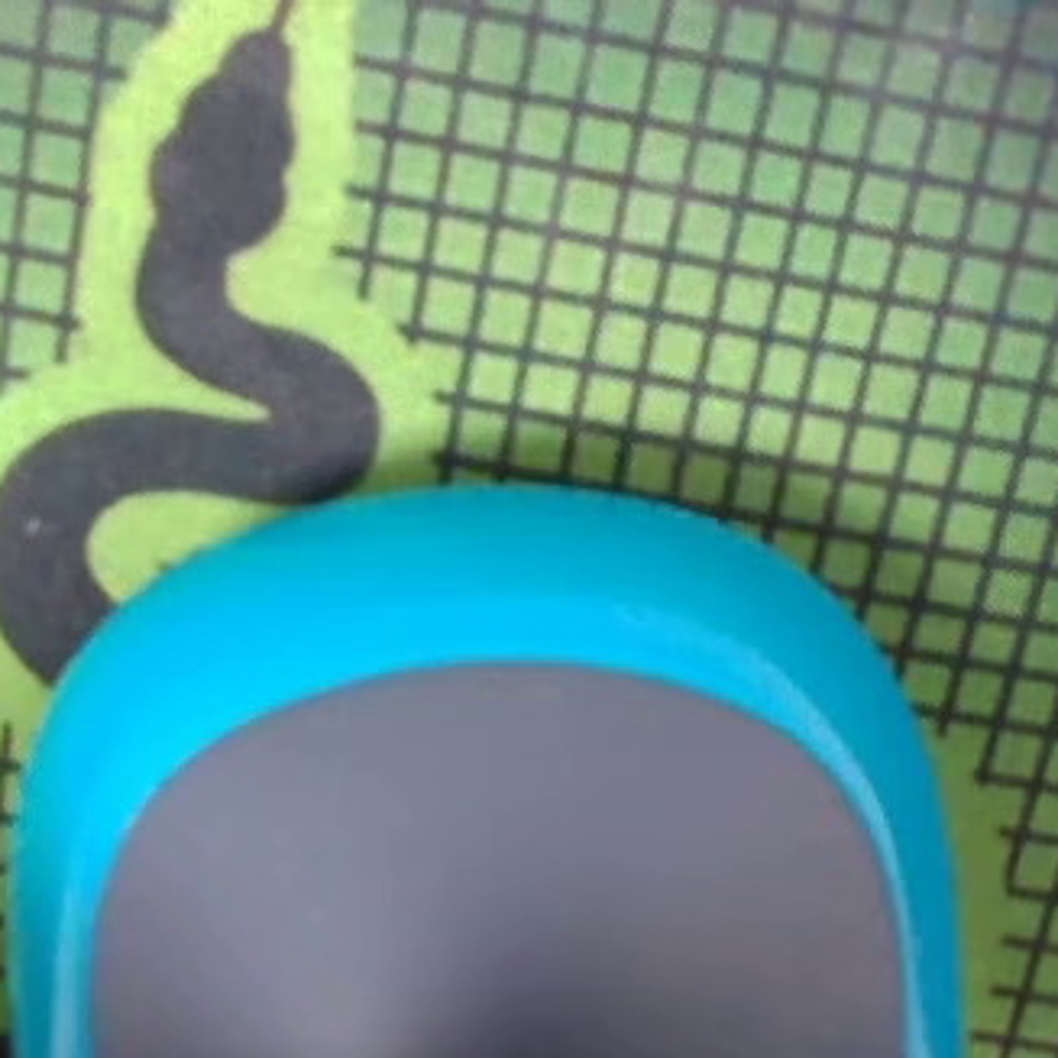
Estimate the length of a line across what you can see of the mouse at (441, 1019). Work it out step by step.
Real size ≈ 5.1 cm
Opposite edges: (14, 1019), (959, 1019)
Size in the image = 959 − 14 = 945 px
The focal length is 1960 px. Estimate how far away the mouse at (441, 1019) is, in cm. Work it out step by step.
Depth = focal length × real size / size in the image = 1960 × 5.1 / 945 = 10.6 cm
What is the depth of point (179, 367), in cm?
12.3
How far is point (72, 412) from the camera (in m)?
0.123
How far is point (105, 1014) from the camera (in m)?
0.101
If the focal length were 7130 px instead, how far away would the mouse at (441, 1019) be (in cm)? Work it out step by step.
Depth = focal length × real size / size in the image = 7130 × 5.1 / 945 = 38.5 cm
